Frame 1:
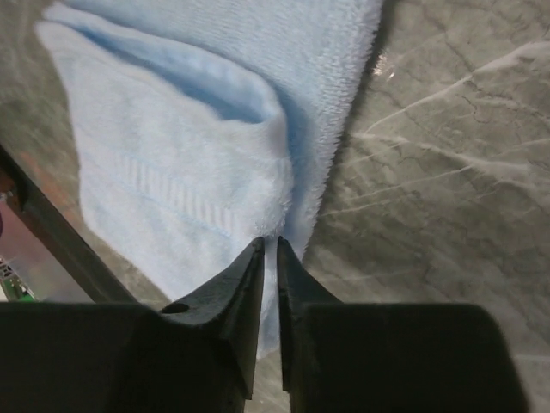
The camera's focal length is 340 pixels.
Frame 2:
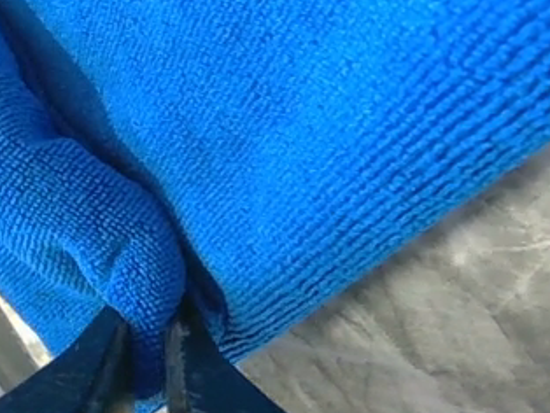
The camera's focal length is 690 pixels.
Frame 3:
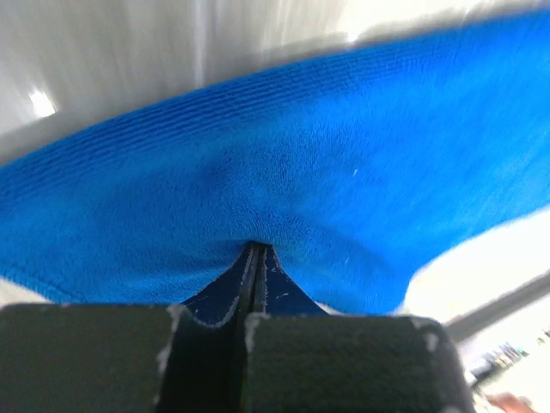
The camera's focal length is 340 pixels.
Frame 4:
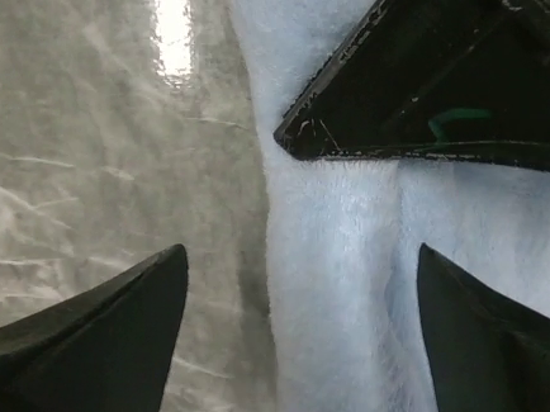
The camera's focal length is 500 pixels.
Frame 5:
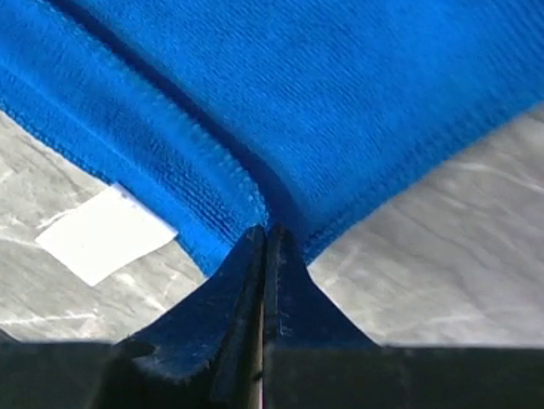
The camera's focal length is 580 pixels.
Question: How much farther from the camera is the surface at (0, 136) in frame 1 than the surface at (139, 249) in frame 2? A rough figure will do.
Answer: 24cm

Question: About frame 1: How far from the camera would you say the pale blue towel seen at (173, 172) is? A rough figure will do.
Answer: ~18cm

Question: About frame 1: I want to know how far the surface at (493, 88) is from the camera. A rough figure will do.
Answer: ~9cm

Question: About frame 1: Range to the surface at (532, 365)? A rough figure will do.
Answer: ~13cm

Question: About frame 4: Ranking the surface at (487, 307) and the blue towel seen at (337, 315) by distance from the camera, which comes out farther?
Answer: the blue towel seen at (337, 315)

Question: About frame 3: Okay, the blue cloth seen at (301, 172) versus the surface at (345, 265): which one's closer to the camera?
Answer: the blue cloth seen at (301, 172)

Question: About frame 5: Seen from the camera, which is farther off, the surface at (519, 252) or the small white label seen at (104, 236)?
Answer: the small white label seen at (104, 236)

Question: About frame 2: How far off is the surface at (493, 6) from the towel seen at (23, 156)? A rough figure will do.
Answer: ~9cm

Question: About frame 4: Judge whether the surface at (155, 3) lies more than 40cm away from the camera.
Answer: no

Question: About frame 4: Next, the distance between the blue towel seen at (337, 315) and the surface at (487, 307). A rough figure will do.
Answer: ~7cm

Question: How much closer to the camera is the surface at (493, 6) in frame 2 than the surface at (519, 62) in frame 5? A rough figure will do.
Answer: 4cm

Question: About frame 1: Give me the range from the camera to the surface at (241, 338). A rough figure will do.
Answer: ~9cm

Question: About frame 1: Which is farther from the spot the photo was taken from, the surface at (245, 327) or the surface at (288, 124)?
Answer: the surface at (288, 124)

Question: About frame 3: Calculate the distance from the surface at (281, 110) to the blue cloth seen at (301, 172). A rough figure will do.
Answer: ~3cm

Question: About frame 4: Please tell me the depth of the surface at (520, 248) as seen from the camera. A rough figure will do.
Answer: ~19cm

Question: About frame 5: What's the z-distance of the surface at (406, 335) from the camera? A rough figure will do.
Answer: ~18cm

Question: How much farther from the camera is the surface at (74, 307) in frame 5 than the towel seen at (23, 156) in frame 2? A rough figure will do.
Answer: 14cm

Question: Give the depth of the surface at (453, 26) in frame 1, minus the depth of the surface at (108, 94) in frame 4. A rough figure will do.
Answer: -10cm

